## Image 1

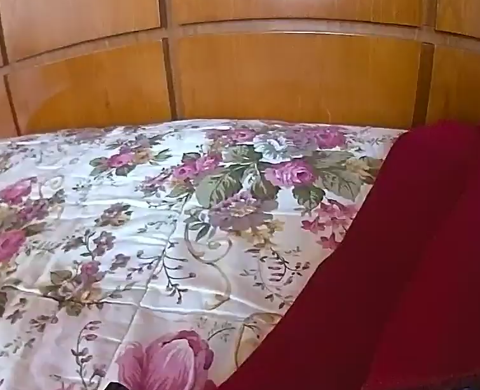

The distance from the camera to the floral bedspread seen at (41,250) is 336 mm.
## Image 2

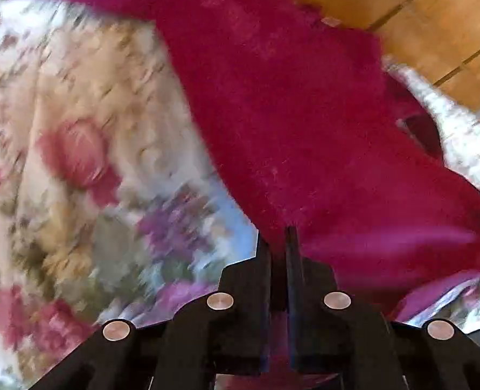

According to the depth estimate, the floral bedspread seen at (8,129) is 175 mm from the camera.
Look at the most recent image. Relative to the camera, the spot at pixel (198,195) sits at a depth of 242 mm.
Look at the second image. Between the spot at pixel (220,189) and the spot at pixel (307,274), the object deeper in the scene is the spot at pixel (220,189).
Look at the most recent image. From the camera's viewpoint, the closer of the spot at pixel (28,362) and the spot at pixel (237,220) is the spot at pixel (28,362).
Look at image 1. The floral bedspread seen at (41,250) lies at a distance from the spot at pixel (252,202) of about 207 mm.
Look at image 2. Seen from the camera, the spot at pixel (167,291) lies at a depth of 196 mm.
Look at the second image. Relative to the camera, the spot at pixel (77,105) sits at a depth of 215 mm.
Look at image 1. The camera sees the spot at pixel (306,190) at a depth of 378 mm.
